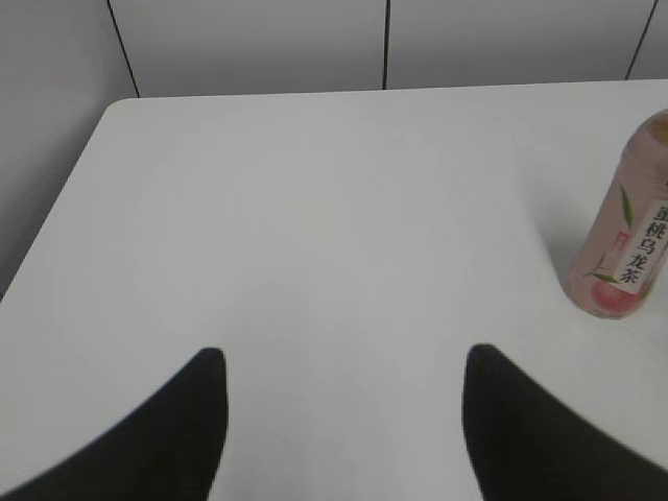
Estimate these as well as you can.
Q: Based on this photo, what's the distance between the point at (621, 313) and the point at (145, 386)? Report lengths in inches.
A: About 15.5 in.
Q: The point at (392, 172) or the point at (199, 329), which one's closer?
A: The point at (199, 329), I think.
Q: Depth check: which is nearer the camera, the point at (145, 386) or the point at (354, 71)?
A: Closer: the point at (145, 386)
